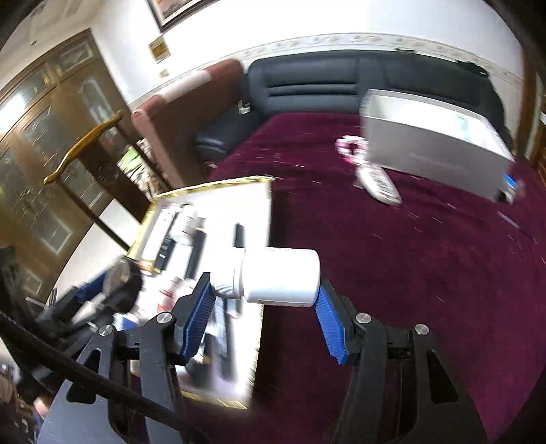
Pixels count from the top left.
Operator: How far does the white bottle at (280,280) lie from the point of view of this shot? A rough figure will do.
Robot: roughly 10 cm
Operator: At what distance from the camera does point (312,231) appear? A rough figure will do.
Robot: roughly 29 cm
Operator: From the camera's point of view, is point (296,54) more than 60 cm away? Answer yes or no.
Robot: yes
